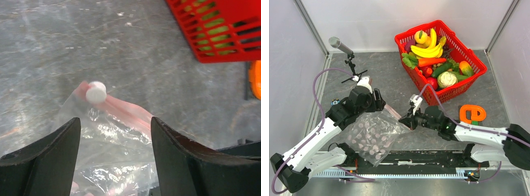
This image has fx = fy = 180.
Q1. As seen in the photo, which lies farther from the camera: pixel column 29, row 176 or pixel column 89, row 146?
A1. Pixel column 89, row 146.

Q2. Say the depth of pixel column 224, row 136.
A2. About 46.1 centimeters.

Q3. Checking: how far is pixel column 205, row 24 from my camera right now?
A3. About 33.8 centimeters.

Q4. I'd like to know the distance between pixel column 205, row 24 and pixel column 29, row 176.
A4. About 36.5 centimeters.

